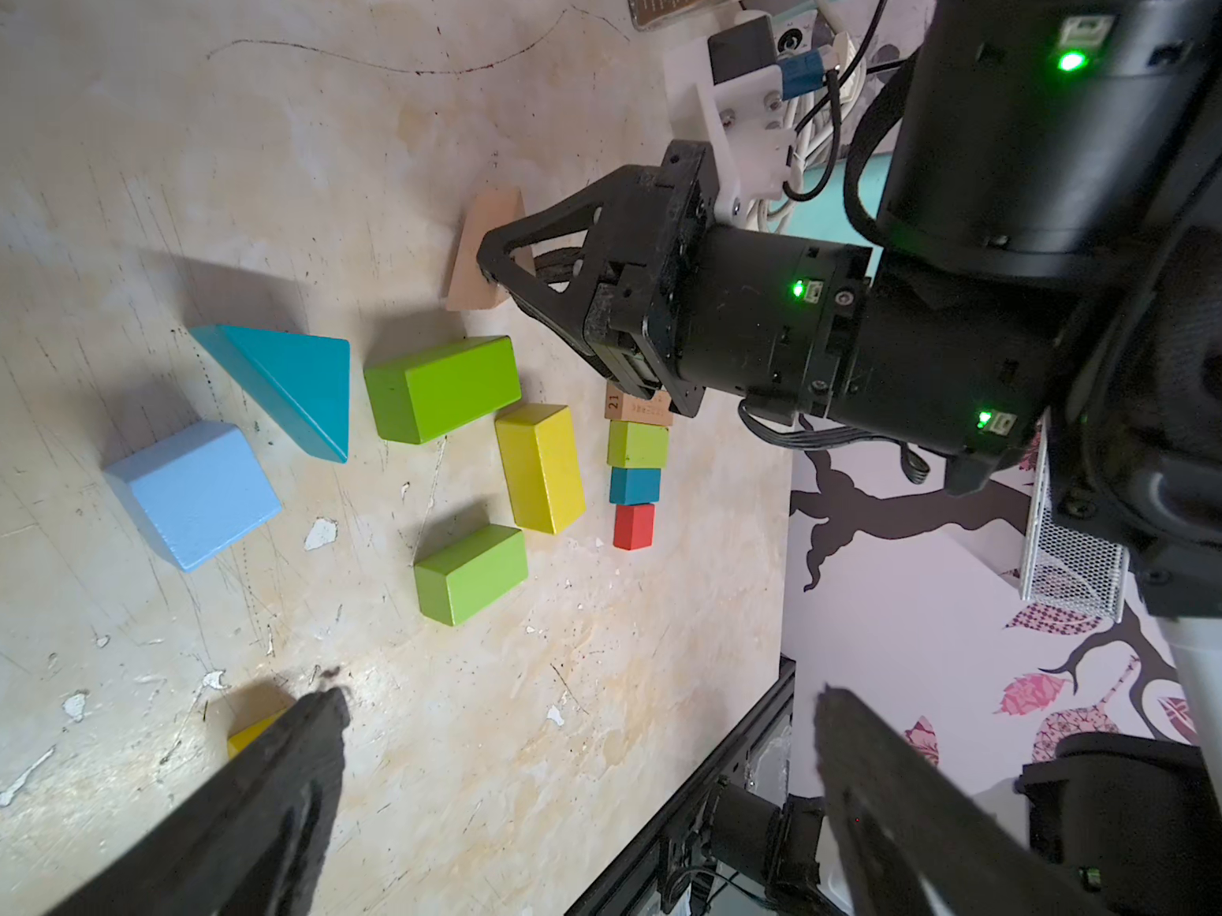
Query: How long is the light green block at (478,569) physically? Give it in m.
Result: 0.055
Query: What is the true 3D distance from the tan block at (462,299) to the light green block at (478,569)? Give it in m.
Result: 0.119
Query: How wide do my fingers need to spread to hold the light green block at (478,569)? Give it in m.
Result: 0.031
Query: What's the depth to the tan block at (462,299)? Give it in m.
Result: 0.249
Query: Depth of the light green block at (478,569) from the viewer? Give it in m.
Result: 0.246
